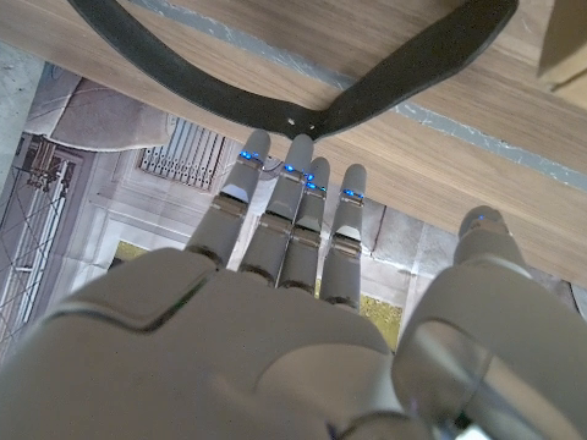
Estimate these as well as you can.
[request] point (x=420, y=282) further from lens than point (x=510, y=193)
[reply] yes
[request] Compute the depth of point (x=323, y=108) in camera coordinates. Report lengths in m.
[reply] 0.264
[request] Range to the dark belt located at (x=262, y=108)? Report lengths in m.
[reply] 0.288
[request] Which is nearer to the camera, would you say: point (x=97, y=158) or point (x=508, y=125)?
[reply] point (x=508, y=125)
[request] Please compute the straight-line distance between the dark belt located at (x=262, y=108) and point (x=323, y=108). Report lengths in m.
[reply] 0.066
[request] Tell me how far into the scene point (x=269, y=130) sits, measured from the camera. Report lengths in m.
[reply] 0.281
